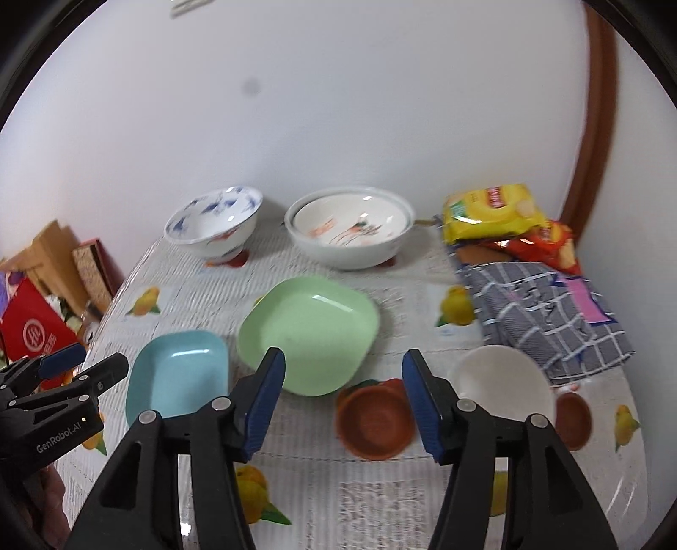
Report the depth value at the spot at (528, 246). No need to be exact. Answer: approx. 0.36 m
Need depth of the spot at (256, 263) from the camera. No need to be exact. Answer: approx. 0.40 m
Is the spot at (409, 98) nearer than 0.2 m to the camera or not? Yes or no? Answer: no
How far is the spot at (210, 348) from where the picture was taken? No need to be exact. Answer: approx. 0.26 m
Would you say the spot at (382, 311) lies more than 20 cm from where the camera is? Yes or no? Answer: yes
